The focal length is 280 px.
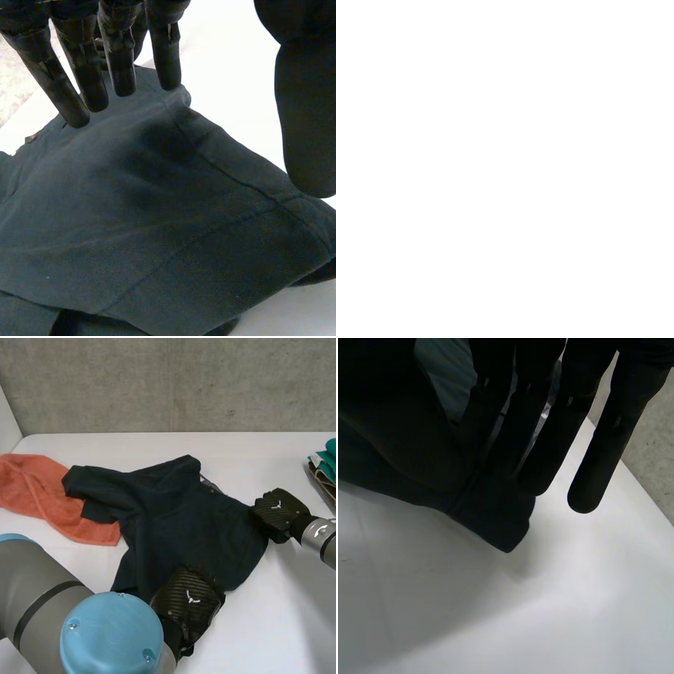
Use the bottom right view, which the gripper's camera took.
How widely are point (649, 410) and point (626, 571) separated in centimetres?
42.5

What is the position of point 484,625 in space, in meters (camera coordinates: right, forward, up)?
(-0.009, 0.116, -0.050)

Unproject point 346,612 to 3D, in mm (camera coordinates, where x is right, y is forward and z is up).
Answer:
(-51, 86, -34)

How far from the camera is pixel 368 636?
0.086 meters

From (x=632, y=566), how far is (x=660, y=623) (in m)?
0.050

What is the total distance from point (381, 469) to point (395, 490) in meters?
0.011

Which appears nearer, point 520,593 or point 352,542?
point 352,542

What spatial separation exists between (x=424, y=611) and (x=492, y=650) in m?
0.032

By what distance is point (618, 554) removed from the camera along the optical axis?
249 mm

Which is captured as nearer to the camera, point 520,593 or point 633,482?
point 520,593

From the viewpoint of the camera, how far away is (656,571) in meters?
0.288

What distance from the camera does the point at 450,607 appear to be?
11.0 cm

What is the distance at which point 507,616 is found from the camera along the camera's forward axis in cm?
12.6

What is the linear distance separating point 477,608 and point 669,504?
1.673 feet

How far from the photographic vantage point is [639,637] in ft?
0.618

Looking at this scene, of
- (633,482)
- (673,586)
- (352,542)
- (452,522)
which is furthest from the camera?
(633,482)

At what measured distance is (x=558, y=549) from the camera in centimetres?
18.9

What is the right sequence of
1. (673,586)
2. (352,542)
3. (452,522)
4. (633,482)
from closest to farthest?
(352,542) < (452,522) < (673,586) < (633,482)

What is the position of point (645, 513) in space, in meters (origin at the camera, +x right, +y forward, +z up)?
(0.211, 0.420, -0.011)

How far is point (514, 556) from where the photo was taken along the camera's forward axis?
156 mm

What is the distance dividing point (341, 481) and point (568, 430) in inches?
4.07

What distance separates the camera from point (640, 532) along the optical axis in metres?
0.337

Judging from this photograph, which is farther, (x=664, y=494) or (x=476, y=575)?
(x=664, y=494)
